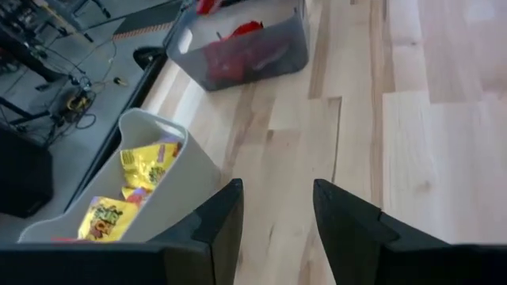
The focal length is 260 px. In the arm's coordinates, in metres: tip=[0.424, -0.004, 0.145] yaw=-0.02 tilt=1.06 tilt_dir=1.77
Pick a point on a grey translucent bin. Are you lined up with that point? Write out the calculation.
Grey translucent bin: at (245, 47)
Where the gripper would land, going straight down: (330, 266)
Error right in the image ≈ -0.052 m
Error up in the image ≈ 0.252 m
Image right, in the arm's axes = (cos(yaw), sin(yaw)) = (cos(-0.02), sin(-0.02)) = (1.000, -0.020)
Image up, in the arm's axes = (-sin(yaw), cos(yaw)) = (0.020, 1.000)
Move = error right * image right + error up * image up = -0.052 * (1.000, -0.020) + 0.252 * (0.020, 1.000) = (-0.047, 0.253) m
Goal = tip + move = (0.424, -0.004) + (-0.047, 0.253) = (0.377, 0.249) m
Distance to move = sqrt((-0.047)^2 + 0.253^2) = 0.257 m
Lined up (within 0.02 m)? 0.257 >= 0.02, so no
